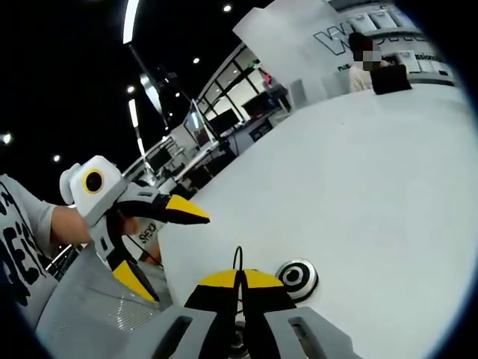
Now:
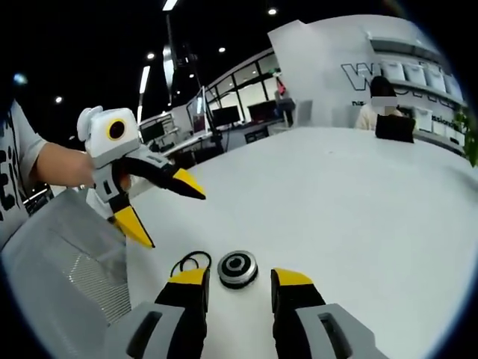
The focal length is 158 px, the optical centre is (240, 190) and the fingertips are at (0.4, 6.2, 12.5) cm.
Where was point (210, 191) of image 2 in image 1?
[227, 204]
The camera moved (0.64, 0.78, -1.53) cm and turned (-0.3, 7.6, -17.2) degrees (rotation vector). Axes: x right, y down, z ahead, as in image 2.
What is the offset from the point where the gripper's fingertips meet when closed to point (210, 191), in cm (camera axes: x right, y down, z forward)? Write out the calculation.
In image 1: (227, 204)
Lens distortion: small
With the camera's turn undone = (227, 204) rotated by (0.3, -7.6, 17.2) degrees = (202, 196)
Shift in x = 202 - 210 = -8 px, too small to triangulate
Depth by eye ≈ 37.7 cm
Right of the camera ≈ -7.1 cm
Down from the camera ≈ 0.4 cm
From the fingertips = (right, down, depth) - fingertips = (-7.1, 0.4, 37.7) - (0.4, 6.2, 12.5) = (-7.5, -5.8, 25.2) cm
Is that point where the fingertips would close? no
